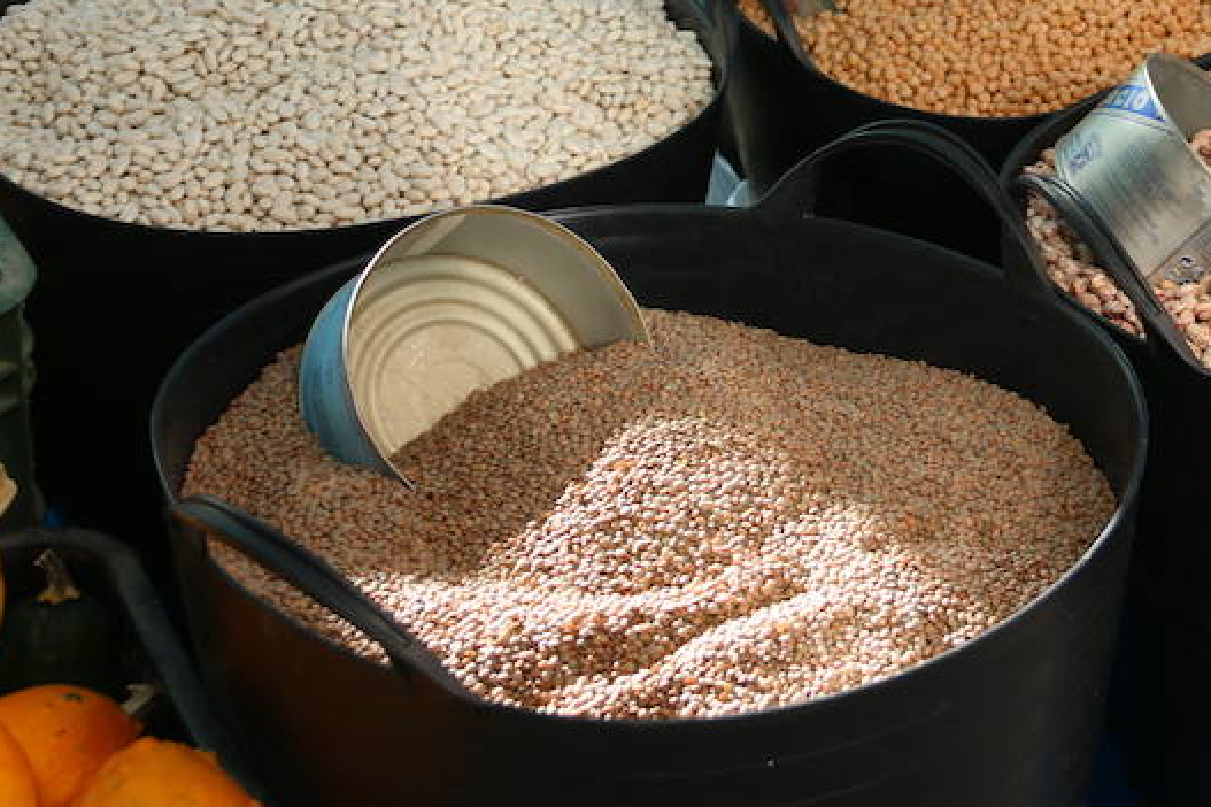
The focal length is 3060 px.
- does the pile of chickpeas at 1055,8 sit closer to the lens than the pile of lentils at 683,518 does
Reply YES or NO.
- NO
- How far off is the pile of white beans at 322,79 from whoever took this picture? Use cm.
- Roughly 153.3 centimeters.
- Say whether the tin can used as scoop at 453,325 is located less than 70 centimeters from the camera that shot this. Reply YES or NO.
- NO
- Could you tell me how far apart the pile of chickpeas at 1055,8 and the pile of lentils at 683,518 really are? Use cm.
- Close to 48.2 centimeters.
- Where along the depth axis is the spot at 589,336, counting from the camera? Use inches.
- Looks like 54.7 inches.
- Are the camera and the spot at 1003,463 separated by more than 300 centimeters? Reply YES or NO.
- NO
